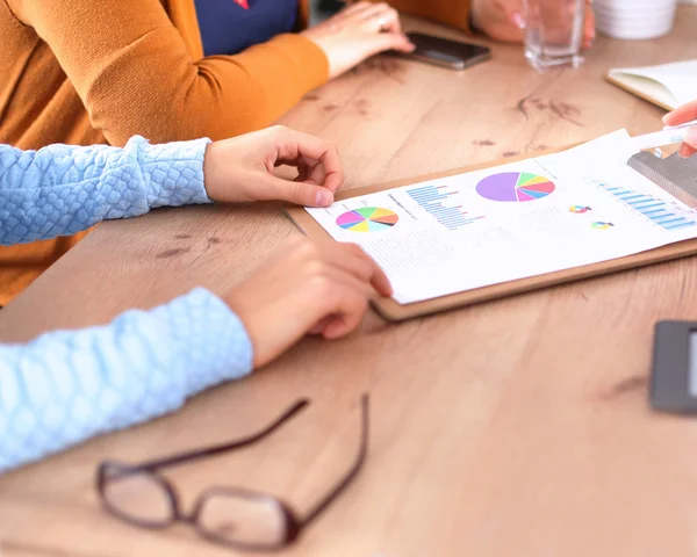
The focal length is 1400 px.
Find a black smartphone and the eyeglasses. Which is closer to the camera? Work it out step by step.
Black smartphone: at (446, 51), depth ≈ 154.8 cm
Eyeglasses: at (217, 501), depth ≈ 87.3 cm
Depths: 87.3 < 154.8
Answer: eyeglasses
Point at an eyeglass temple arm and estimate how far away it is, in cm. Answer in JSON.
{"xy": [227, 447], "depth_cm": 90.8}
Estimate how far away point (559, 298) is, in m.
1.044
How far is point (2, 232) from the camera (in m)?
1.223
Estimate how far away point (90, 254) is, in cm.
113.2
